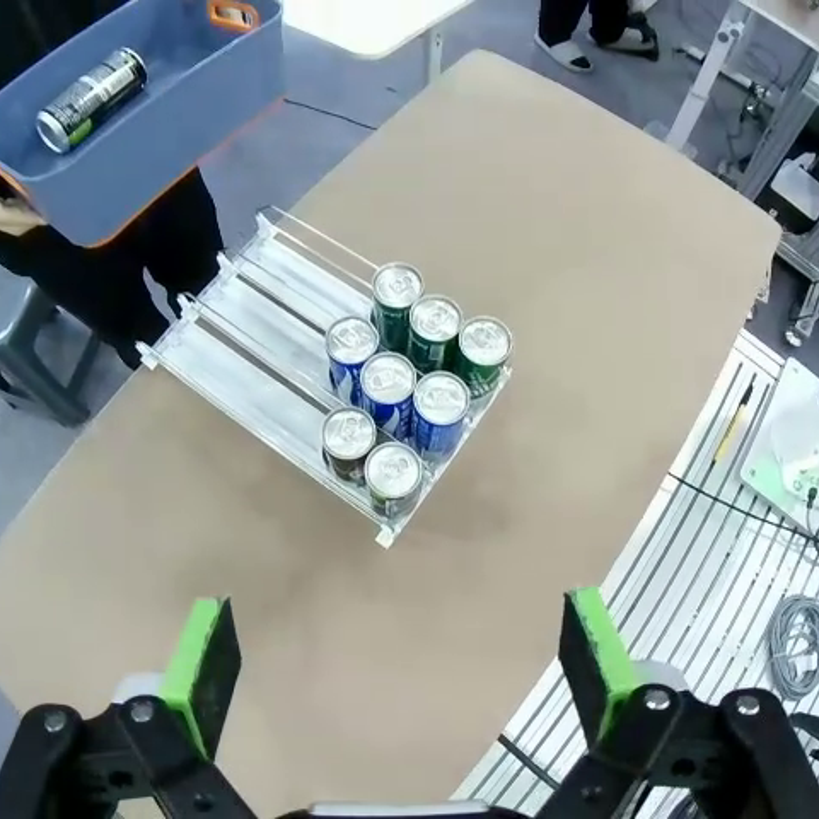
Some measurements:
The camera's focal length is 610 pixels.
Please estimate how far the black can at (115, 81) lies from the blue can at (441, 396).
A) 20.3 cm
B) 44.3 cm
B)

From this photo, how wide is the blue can at (441, 396)?
A) 6.7 cm
B) 10.0 cm
C) 4.5 cm
C)

